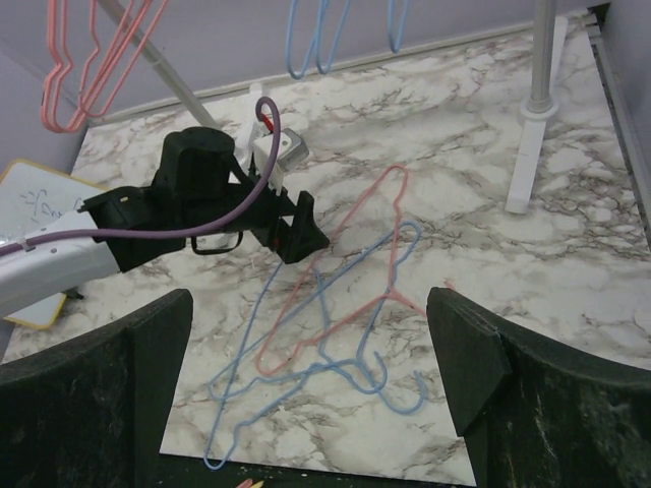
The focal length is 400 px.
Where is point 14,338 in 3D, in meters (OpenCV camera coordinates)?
(-0.628, 0.185, 0.795)

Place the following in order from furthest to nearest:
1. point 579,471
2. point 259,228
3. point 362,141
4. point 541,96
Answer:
point 362,141, point 541,96, point 259,228, point 579,471

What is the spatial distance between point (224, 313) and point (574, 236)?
536 mm

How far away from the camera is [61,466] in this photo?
74 millimetres

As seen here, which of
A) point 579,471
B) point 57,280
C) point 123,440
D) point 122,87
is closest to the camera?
point 579,471

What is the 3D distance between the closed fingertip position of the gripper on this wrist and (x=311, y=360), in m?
0.461

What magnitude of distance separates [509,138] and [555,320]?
0.291 m

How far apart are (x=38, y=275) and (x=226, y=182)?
0.657ft

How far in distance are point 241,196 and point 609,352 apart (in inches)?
18.85

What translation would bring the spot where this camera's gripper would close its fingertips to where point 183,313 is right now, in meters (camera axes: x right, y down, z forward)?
(-0.044, 0.006, -0.009)

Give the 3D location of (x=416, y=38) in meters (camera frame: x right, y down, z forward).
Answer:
(0.172, -0.400, 0.765)

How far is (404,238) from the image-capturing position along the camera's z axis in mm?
616

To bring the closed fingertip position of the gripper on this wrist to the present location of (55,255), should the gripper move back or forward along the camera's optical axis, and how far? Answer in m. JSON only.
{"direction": "forward", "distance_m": 0.223}

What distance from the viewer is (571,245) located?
1.756 ft

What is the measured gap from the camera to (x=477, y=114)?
66.4cm

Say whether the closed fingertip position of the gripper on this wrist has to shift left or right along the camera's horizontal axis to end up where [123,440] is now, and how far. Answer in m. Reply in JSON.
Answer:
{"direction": "left", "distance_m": 0.043}

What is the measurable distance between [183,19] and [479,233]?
67.4 cm

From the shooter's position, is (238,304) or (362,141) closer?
(238,304)

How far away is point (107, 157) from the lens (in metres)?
0.935

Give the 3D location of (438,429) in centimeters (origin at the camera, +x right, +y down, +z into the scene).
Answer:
(14.0, 23.0, 49.8)

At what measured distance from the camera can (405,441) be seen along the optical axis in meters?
0.504

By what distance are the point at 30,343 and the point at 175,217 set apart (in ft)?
1.917

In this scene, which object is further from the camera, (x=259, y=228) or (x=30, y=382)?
(x=259, y=228)

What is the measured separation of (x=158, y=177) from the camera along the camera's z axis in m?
0.440

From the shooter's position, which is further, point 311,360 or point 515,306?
point 311,360

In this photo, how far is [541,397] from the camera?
7.3 cm

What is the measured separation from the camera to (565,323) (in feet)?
1.643
